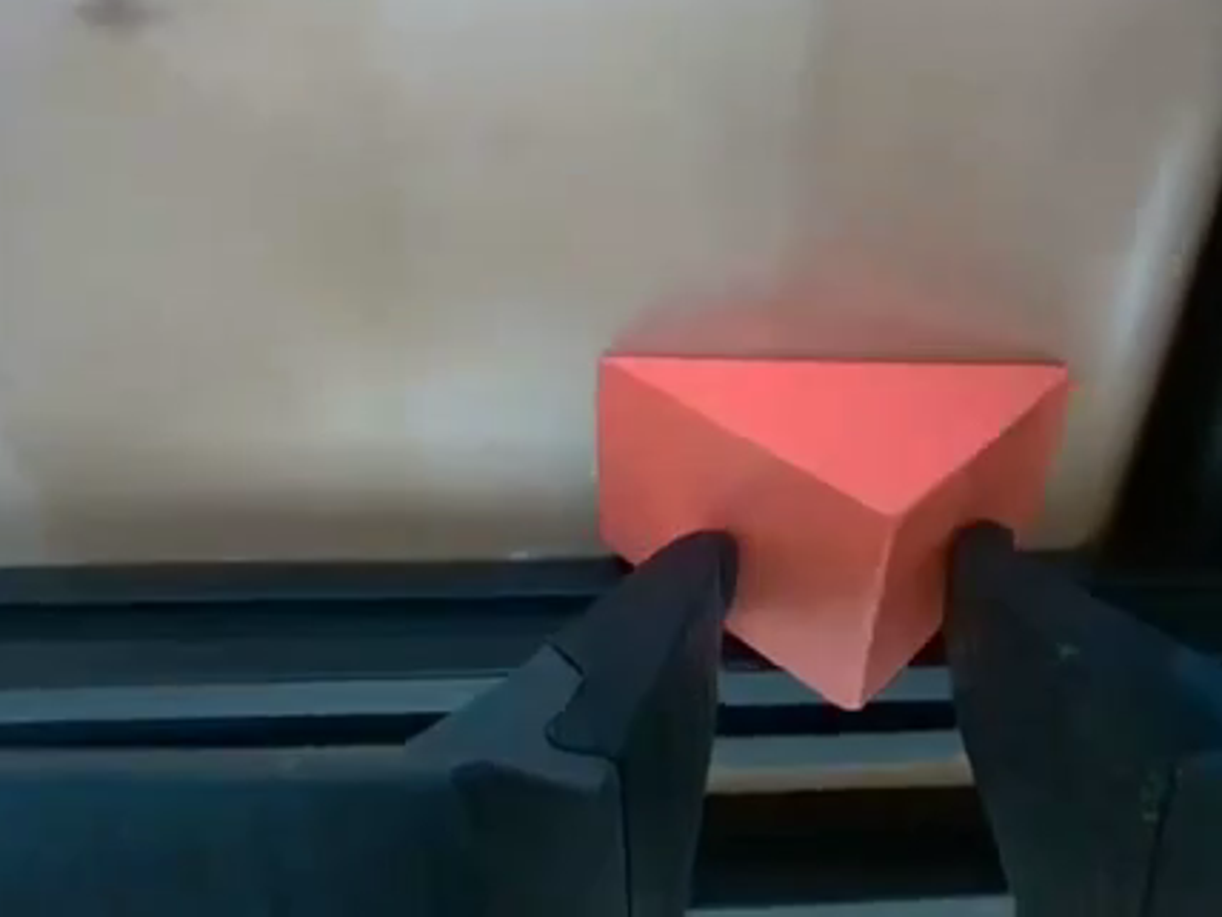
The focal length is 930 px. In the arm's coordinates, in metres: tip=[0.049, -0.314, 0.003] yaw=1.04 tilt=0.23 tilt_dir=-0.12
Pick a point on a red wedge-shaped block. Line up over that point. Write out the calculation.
Red wedge-shaped block: pixel (829, 507)
Where the gripper would land: (818, 570)
Error right in the image ≈ 0.000 m
Error up in the image ≈ 0.014 m
Image right, in the arm's axes = (cos(yaw), sin(yaw)) = (cos(1.04), sin(1.04)) = (0.506, 0.862)
Image up, in the arm's axes = (-sin(yaw), cos(yaw)) = (-0.862, 0.506)
Move = error right * image right + error up * image up = 0.000 * (0.506, 0.862) + 0.014 * (-0.862, 0.506) = (-0.012, 0.007) m
New position = tip + move = (0.049, -0.314) + (-0.012, 0.007) = (0.037, -0.307) m
Distance to move = sqrt((-0.012)^2 + 0.007^2) = 0.014 m
Lined up before the move (within 0.02 m)? 0.014 < 0.02, so yes
